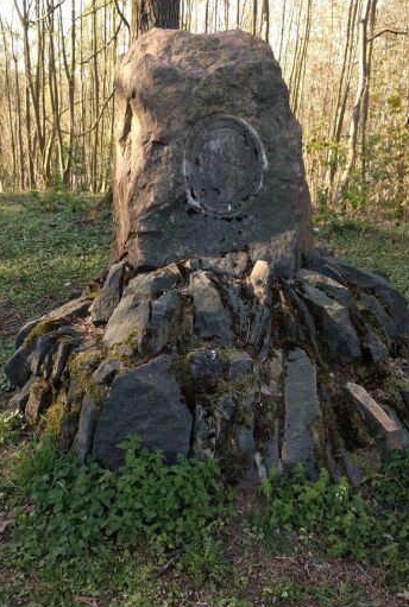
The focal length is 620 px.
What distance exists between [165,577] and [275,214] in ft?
7.80

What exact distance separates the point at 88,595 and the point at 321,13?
19966 mm

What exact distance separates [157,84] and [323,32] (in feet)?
64.4

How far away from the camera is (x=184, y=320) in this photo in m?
3.60

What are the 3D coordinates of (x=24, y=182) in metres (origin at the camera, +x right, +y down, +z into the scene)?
(-5.11, -3.42, 17.59)

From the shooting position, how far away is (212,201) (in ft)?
13.3

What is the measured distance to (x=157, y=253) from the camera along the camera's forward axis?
4.07 m

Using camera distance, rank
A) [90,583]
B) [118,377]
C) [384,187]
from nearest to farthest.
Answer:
[90,583] < [118,377] < [384,187]

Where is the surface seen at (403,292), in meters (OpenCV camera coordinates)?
(2.03, -0.10, 6.40)

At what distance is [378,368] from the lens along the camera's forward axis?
389 centimetres

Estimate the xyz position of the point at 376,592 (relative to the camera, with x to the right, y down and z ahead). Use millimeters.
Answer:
(770, 1294, 2711)

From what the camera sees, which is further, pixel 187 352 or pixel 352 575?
pixel 187 352

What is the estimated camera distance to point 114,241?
4.44 metres

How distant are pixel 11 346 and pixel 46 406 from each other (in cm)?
137

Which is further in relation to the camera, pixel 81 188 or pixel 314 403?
pixel 81 188

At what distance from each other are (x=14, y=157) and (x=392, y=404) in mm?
17752

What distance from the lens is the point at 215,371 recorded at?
11.2ft

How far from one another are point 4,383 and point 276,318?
1.93 meters

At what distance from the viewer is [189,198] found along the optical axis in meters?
4.03

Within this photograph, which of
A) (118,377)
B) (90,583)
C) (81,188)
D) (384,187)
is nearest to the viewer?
(90,583)

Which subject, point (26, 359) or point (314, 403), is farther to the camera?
point (26, 359)

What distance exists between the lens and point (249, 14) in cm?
1508

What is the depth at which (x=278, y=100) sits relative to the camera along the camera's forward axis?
4074mm
